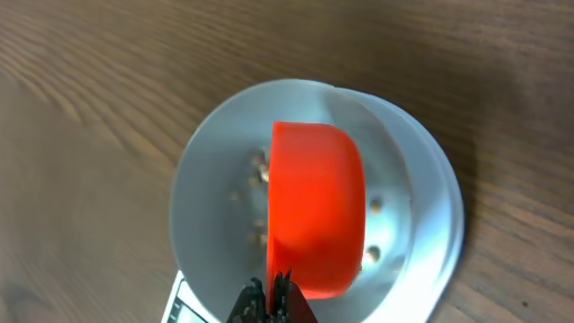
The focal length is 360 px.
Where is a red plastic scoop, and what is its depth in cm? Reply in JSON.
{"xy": [315, 177], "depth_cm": 11.0}
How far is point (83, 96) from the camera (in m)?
0.37
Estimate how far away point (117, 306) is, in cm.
32.2
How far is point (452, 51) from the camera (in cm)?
20.8
